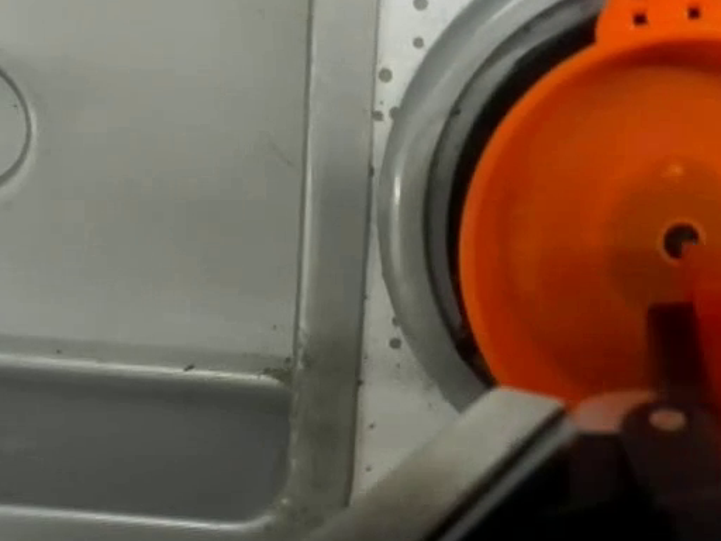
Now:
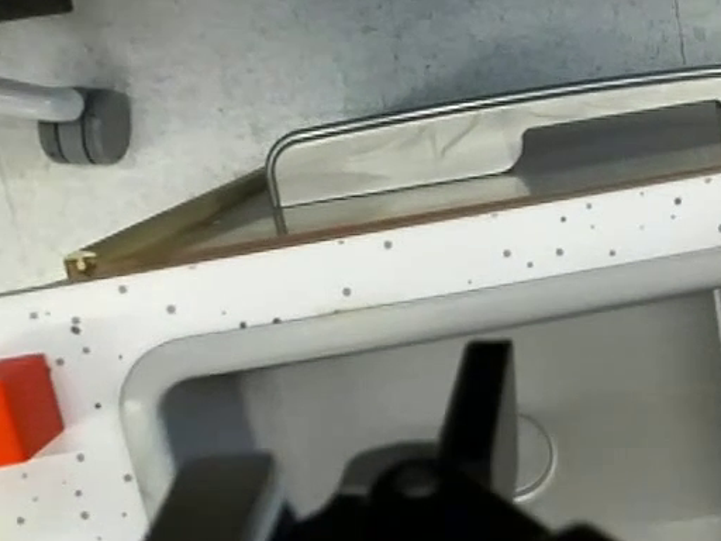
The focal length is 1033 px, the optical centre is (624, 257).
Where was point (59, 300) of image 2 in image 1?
out of view
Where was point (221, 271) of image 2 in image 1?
out of view
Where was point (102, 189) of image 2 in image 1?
out of view
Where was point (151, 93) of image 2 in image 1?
out of view
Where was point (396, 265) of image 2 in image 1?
out of view
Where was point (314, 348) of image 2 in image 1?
out of view
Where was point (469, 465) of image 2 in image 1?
on the gripper
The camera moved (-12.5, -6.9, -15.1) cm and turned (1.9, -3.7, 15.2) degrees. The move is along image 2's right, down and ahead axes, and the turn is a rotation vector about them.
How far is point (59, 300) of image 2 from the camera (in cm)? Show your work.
Same point in image 1: out of view, so can't triangulate
Depth ≈ 36.1 cm
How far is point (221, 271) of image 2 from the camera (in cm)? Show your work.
Same point in image 1: out of view, so can't triangulate
Depth ≈ 36.5 cm
